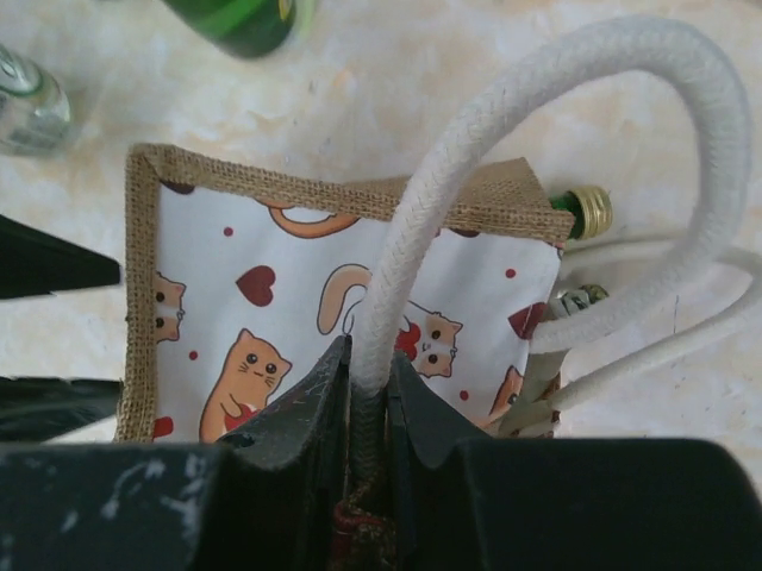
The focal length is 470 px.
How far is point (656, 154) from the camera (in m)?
0.259
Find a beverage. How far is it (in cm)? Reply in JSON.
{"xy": [36, 113], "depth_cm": 28.5}
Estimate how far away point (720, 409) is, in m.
0.253
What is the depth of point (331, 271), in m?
0.168
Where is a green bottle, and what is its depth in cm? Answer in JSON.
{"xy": [588, 202], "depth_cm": 22.8}
